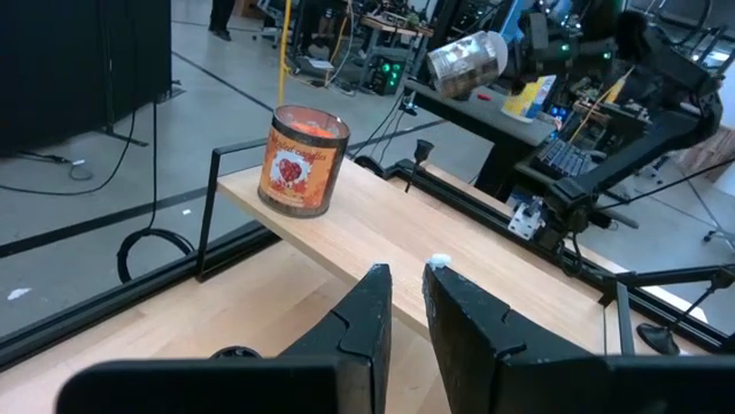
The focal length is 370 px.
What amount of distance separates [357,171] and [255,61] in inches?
159.90

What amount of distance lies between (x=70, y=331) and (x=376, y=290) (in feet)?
1.328

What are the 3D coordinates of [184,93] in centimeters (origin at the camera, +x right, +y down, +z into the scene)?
(-150.7, -94.6, 298.7)

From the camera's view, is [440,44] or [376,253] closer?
[376,253]

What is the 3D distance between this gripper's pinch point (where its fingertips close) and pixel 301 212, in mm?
273

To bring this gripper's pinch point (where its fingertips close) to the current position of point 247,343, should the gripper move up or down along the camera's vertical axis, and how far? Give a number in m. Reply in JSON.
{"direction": "down", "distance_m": 0.126}

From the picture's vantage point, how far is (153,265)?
59.01 inches

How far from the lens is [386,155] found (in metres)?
3.048

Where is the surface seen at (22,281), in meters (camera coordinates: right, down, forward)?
(-1.235, 0.250, 1.305)

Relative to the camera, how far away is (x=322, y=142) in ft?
1.092

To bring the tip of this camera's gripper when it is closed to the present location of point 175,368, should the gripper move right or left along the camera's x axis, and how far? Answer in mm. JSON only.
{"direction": "left", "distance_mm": 29}

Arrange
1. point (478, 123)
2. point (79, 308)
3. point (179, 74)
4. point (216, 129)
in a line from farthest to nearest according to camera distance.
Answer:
point (179, 74) > point (216, 129) > point (478, 123) > point (79, 308)

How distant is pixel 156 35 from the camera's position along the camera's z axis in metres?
2.344

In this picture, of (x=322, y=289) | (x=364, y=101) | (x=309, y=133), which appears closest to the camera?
(x=309, y=133)

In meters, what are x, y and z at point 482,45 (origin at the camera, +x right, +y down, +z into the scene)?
(0.167, -0.246, 0.549)

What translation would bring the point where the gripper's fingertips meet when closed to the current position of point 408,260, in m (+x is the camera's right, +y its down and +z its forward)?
(0.027, 0.030, 0.258)

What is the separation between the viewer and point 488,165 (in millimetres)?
1150

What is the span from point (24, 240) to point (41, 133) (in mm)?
694

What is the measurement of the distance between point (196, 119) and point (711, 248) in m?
4.463

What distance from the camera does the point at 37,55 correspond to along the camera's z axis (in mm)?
1676

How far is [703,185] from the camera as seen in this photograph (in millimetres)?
4142

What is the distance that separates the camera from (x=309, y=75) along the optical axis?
13.757 ft

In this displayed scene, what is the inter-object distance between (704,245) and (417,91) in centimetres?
361.1

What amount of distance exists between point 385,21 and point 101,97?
2.480m

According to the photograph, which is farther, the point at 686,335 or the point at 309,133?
the point at 686,335

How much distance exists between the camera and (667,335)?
659mm

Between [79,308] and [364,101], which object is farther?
[364,101]
